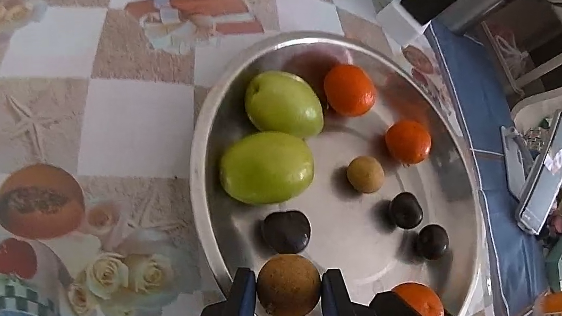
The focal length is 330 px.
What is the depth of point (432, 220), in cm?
25.5
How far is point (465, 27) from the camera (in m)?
0.41
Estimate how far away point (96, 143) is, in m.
0.15
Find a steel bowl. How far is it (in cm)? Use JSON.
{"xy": [354, 238], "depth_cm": 21.5}
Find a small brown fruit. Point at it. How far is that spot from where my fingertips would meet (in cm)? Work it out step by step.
Where the fingertips would meet: pixel (283, 276), depth ≈ 13.1 cm
Small brown fruit: pixel (365, 173), depth ≈ 21.0 cm
Ahead = object depth - fingertip depth = 21.0 - 13.1 = 7.9 cm
Right of the fingertips ≈ 5.4 cm
Down from the fingertips ≈ -4.6 cm
Total distance = √(ahead² + right² + down²) = √(7.9² + 5.4² + (-4.6)²) = 10.6 cm
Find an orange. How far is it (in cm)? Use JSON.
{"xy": [351, 91], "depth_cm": 21.3}
